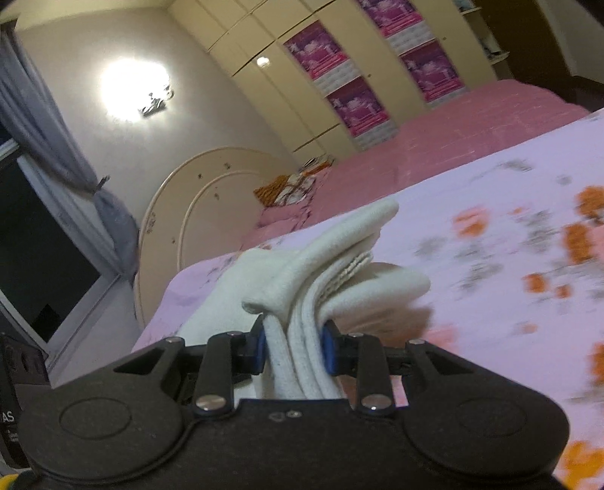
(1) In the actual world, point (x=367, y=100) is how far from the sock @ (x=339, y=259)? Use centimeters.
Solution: 246 cm
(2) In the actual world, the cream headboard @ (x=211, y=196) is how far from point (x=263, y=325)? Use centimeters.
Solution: 164 cm
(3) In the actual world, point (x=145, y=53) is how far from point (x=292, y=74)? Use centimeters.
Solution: 130 cm
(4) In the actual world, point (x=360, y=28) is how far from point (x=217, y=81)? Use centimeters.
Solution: 134 cm
